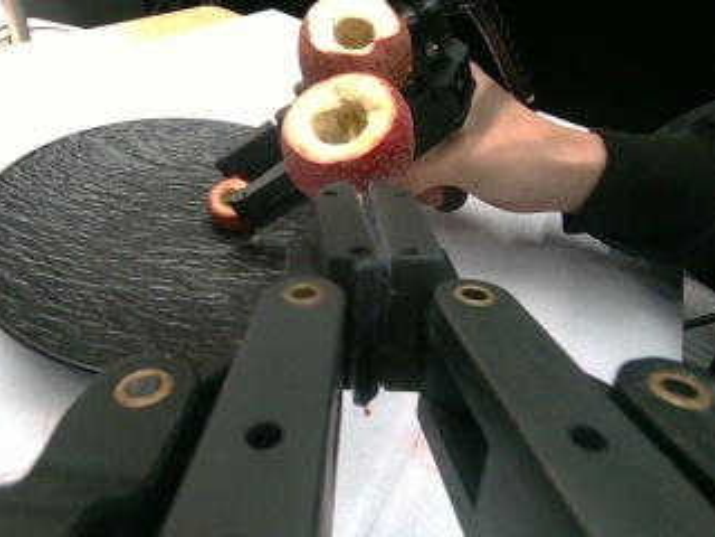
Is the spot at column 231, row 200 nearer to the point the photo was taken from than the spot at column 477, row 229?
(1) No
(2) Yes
(2) Yes
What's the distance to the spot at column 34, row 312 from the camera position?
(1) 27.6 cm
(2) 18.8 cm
(2) 18.8 cm
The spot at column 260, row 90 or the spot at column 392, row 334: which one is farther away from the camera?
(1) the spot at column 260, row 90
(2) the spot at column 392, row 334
(1) the spot at column 260, row 90
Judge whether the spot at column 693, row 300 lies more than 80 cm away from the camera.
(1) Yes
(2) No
(1) Yes
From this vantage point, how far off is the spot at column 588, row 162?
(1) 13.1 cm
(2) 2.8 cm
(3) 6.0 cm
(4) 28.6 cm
(4) 28.6 cm
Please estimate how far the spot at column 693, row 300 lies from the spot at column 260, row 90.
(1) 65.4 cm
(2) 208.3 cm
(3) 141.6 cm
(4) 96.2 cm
(3) 141.6 cm
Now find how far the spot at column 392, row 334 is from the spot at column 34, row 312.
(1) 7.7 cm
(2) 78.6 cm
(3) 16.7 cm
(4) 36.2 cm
(3) 16.7 cm
